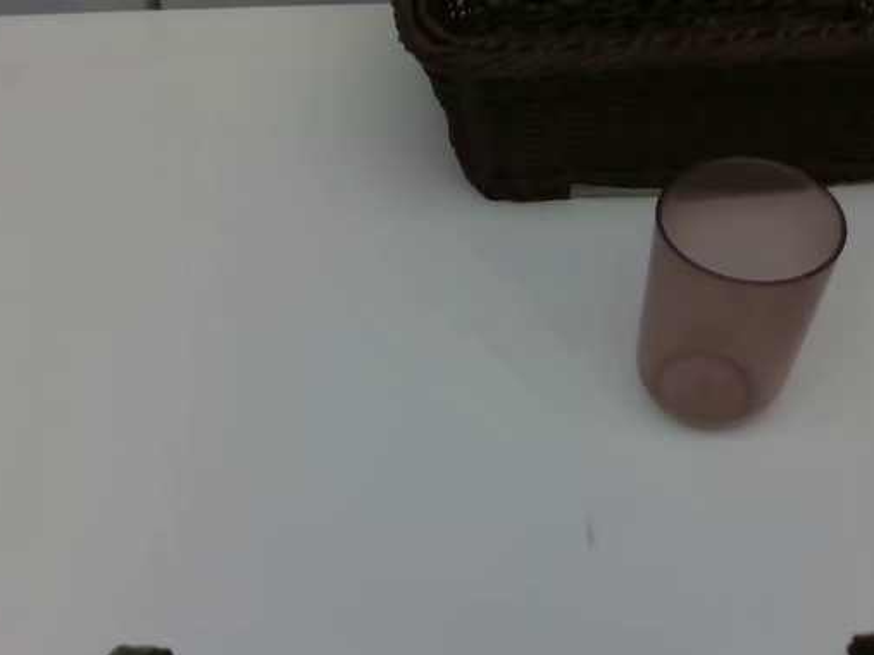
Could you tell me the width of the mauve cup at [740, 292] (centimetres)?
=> Something like 6.6 centimetres.
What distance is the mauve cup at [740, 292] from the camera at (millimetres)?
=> Maybe 375 millimetres.
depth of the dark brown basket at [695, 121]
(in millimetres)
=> Approximately 493 millimetres.
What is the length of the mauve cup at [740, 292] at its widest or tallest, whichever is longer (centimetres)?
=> About 11.2 centimetres.
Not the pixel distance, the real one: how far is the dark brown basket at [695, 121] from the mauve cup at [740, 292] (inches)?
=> 5.9 inches
